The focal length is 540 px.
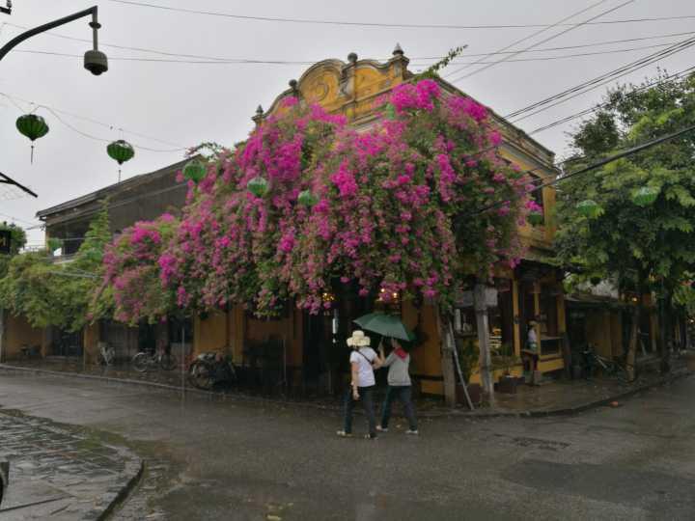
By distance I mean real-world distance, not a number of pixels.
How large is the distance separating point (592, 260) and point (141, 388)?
45.1 ft

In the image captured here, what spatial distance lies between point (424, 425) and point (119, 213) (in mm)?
20255

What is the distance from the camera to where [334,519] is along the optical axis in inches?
209

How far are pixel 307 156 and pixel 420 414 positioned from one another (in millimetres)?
5931

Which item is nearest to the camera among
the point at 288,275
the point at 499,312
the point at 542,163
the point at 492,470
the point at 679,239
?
the point at 492,470

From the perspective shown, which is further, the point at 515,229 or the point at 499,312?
the point at 499,312

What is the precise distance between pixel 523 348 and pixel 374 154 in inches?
376

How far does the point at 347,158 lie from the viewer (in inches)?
384

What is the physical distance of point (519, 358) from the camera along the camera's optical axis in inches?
638

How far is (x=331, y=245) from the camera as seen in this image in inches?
378

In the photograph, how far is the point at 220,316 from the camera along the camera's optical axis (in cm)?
1961

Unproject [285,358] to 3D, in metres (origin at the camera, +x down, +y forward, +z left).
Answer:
(3.01, 16.58, 1.91)

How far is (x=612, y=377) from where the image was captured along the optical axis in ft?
57.3

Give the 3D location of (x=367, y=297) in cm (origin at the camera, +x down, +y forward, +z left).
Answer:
(101, 1462, -54)

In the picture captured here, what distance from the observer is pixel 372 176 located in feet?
31.8

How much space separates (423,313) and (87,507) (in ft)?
30.6

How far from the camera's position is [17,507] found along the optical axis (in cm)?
543

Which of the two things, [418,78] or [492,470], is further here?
[418,78]

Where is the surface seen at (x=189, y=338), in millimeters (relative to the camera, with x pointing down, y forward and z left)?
(3114, 21609, 6325)

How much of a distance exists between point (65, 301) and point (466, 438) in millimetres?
19373

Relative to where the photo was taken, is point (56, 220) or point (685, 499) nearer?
point (685, 499)

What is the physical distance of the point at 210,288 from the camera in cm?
1224

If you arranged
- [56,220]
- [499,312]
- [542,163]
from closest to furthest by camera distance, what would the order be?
[499,312] → [542,163] → [56,220]
